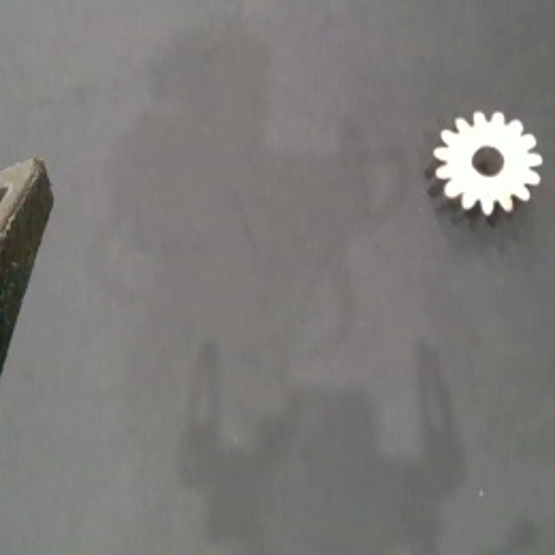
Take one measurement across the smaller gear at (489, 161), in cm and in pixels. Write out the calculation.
True size ≈ 4.7 cm
Edges: (439, 177), (533, 149)
Size in pixels = √((533 - 439)² + (177 - 149)²) = 98 px
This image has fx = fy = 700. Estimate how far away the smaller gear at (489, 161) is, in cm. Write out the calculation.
Depth = focal length × true size / size in pixels = 700 × 4.7 / 98 = 33.6 cm
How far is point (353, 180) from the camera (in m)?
0.360
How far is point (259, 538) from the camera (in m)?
0.326
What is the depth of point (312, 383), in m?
0.339
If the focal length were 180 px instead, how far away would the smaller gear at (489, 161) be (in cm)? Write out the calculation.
Depth = focal length × true size / size in pixels = 180 × 4.7 / 98 = 8.6 cm
